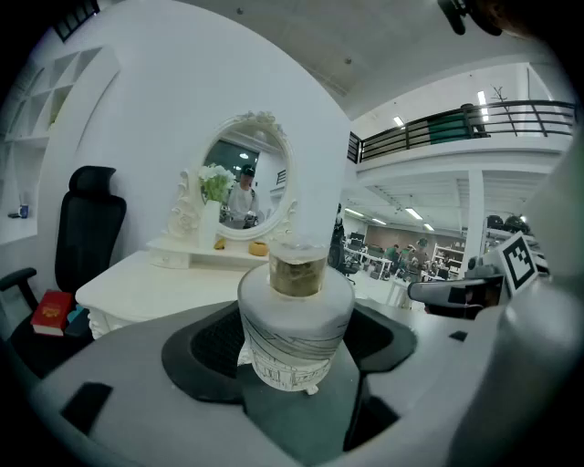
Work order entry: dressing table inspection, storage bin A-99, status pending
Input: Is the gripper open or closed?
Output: Hard to tell from this view
Input: does point (329, 212) sit closer to the lens than the spot @ (295, 319) does
Output: No.
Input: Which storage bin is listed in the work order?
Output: A-99
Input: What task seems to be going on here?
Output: Handling an object near a dressing table
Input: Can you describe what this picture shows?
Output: A wide-angle view from a gripper shows a pale, patterned container-like object up close, with a white vanity table and ornate mirror, a black office chair holding a red book, and a busy workspace with a balcony behind.
